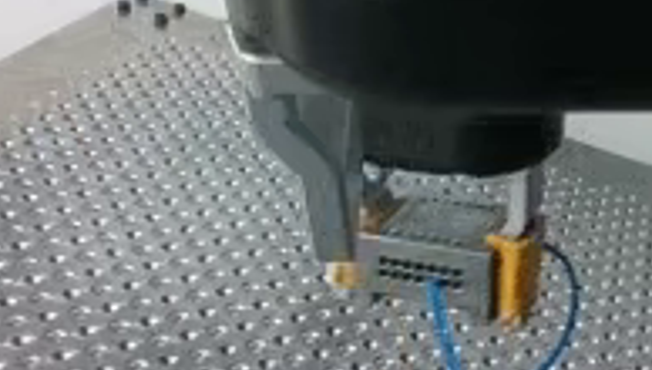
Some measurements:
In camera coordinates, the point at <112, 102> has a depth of 67.9 cm.
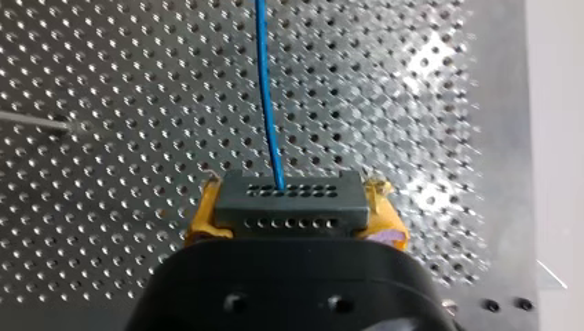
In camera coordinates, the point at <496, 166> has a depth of 36.3 cm.
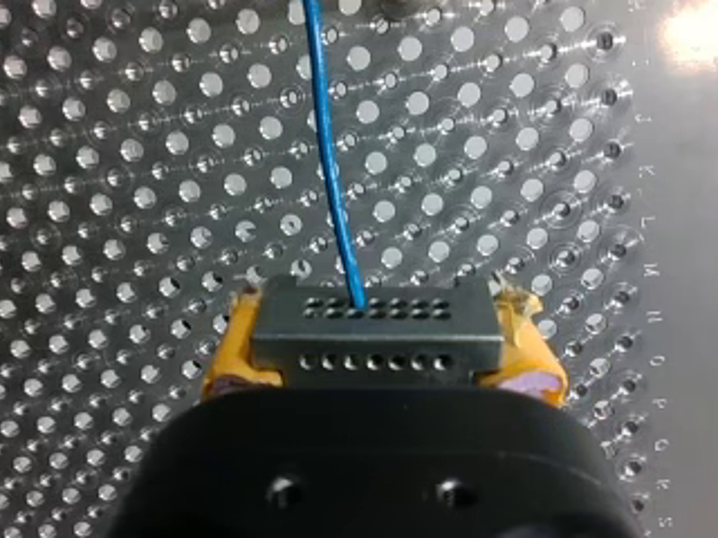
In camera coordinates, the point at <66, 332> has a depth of 31.3 cm.
